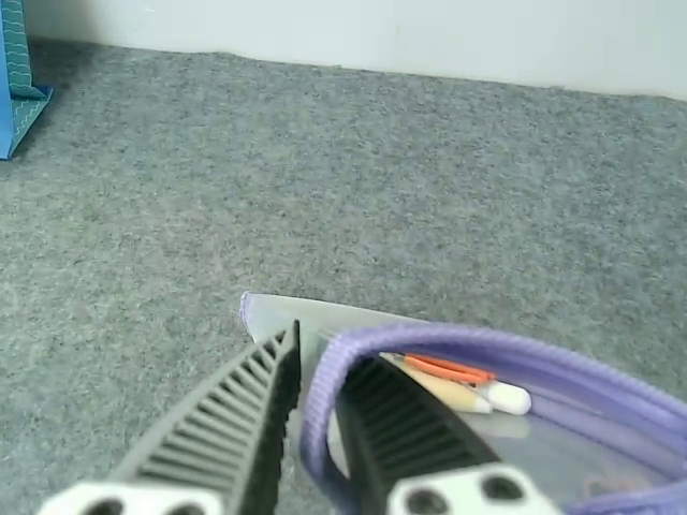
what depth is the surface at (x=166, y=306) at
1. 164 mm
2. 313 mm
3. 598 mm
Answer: 2.
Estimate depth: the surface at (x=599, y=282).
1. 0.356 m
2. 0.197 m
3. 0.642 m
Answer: 1.
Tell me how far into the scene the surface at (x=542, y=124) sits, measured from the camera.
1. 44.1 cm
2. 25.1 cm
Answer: 1.
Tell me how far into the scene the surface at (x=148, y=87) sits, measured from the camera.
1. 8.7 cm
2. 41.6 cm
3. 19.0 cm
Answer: 2.
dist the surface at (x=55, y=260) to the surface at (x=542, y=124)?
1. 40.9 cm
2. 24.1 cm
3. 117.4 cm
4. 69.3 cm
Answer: 1.
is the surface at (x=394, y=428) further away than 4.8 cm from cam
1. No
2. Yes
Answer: 2.
